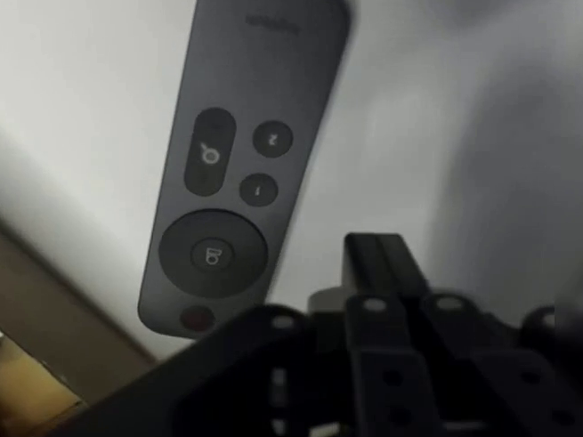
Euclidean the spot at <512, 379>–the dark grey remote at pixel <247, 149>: 13.6 cm
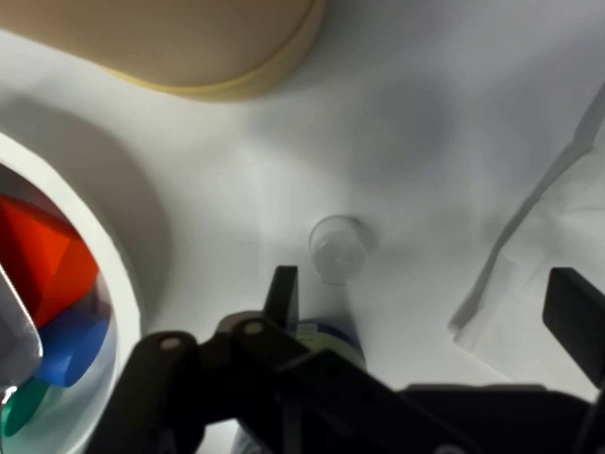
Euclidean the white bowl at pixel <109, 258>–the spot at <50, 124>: 8.7 cm
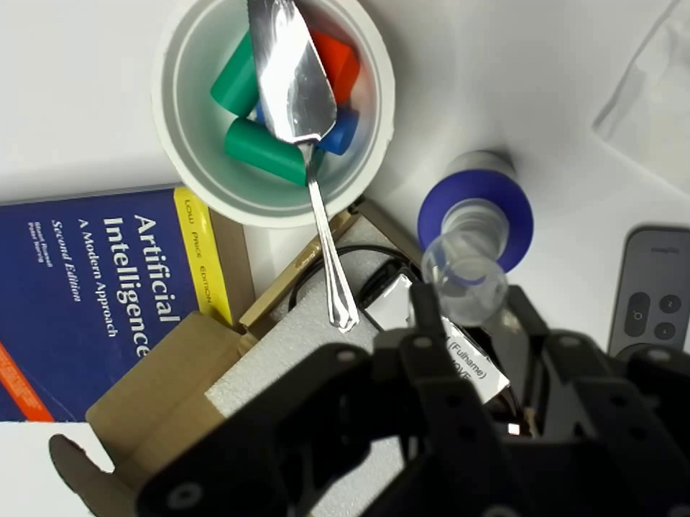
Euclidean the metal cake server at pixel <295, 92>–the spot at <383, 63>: 5.5 cm
